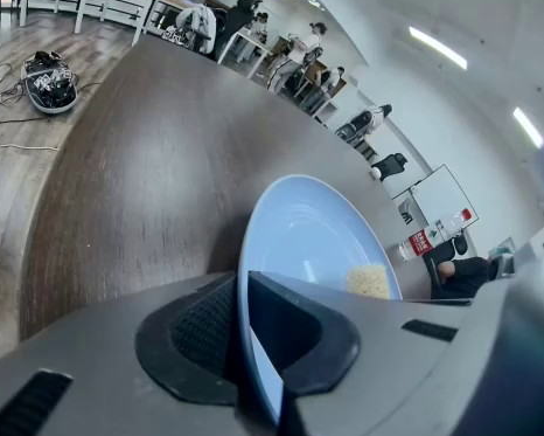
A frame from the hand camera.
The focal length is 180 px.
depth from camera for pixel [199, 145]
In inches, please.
It's 6.2 inches away.

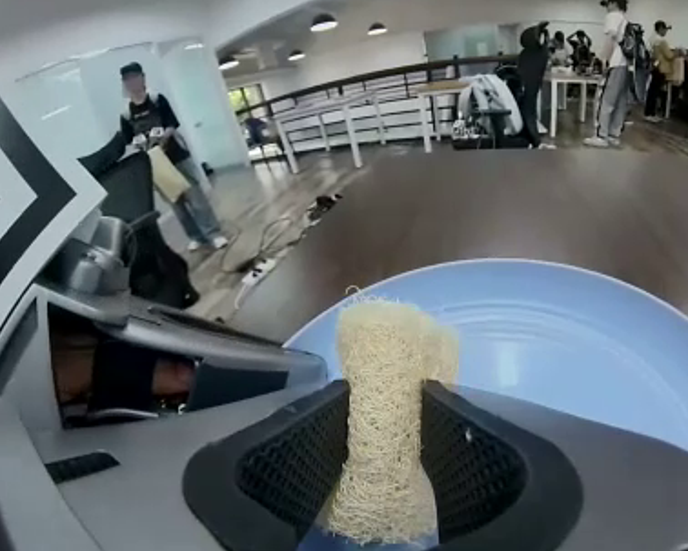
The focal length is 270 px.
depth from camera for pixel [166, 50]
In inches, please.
It's 120.6 inches away.

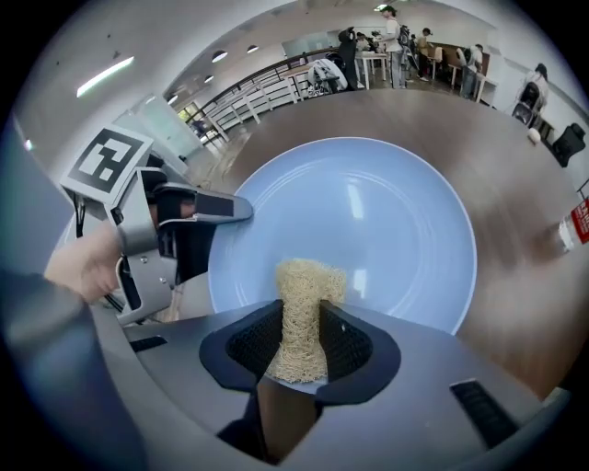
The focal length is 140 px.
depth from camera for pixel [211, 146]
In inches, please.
It's 115.6 inches away.

